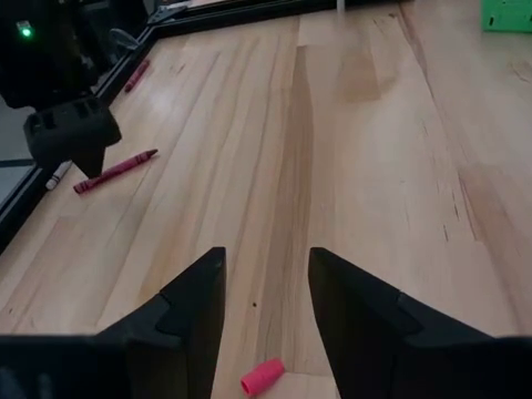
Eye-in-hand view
Moving from the pink-red crayon located at column 132, row 162 to the pink stub located at column 265, row 375, does the horizontal pixel coordinate increase?
Options: yes | no
=> yes
If your eyes travel up the frame, which of the pink-red crayon located at column 132, row 162 or the pink stub located at column 265, row 375 is the final one they meet?
Options: the pink stub | the pink-red crayon
=> the pink-red crayon
If this photo were rotated 180 degrees, which side of the pink stub located at column 265, row 375 would the pink-red crayon located at column 132, row 162 be on: left or right?
Options: right | left
=> right
If the items were numbered upward starting from the bottom of the picture, which of the pink-red crayon located at column 132, row 162 or the pink stub located at column 265, row 375 gets the smaller number?
Options: the pink-red crayon | the pink stub
=> the pink stub
